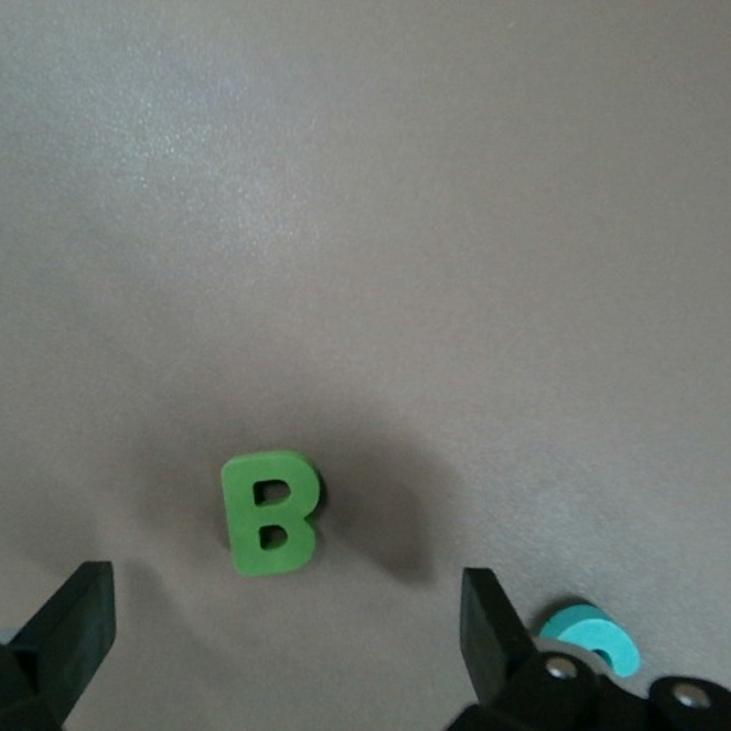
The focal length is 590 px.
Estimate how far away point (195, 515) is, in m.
0.161
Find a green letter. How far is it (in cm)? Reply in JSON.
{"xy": [271, 532], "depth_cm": 15.9}
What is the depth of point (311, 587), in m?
0.163
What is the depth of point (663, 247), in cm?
16.0
